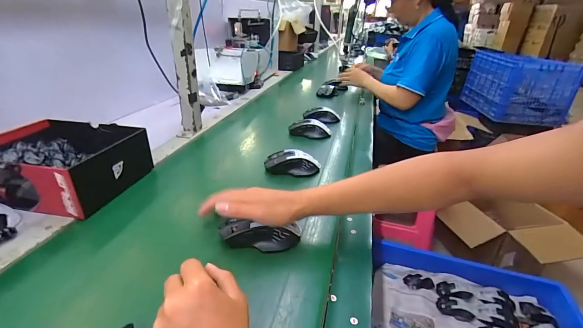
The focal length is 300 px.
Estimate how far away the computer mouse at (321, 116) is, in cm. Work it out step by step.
Endpoints: (304, 112), (340, 120)
Real span ≈ 11.6 cm
Apparent span = √((340 − 304)² + (120 − 112)²) = 37 px
Distance from the camera = focal length × real span ÷ apparent span = 300 × 11.6 ÷ 37 = 94.1 cm
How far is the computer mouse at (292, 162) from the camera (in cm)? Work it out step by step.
Endpoints: (265, 160), (320, 166)
Real span ≈ 11.6 cm
Apparent span = √((320 − 265)² + (166 − 160)²) = 55 px
Distance from the camera = focal length × real span ÷ apparent span = 300 × 11.6 ÷ 55 = 63.3 cm
